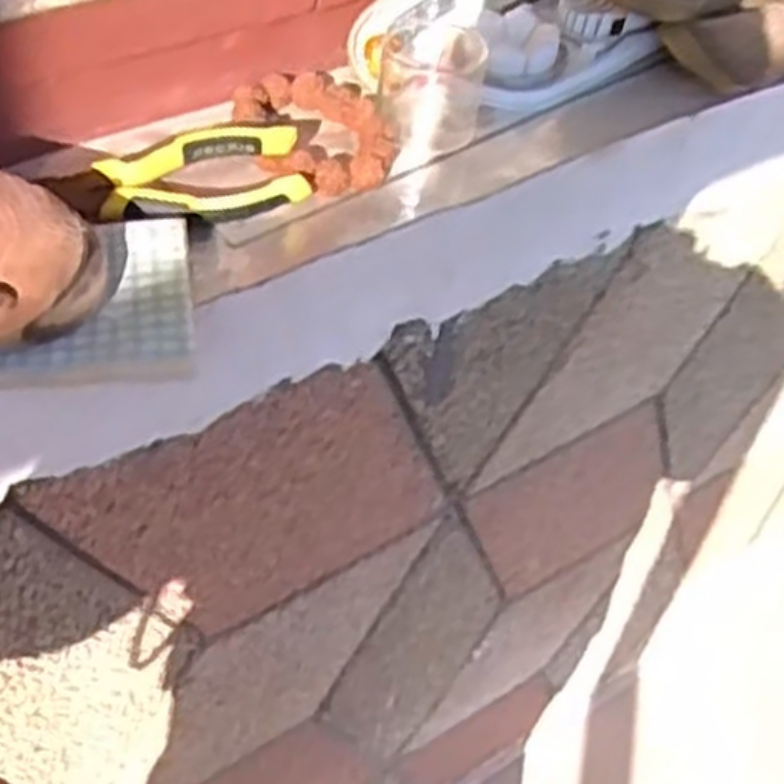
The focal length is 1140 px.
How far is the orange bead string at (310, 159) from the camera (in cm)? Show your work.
Endpoints: (231, 120), (385, 120)
True size ≈ 8.6 cm
Apparent size = 385 − 231 = 154 px
Depth = focal length × true size / apparent size = 1140 × 8.6 / 154 = 63.7 cm
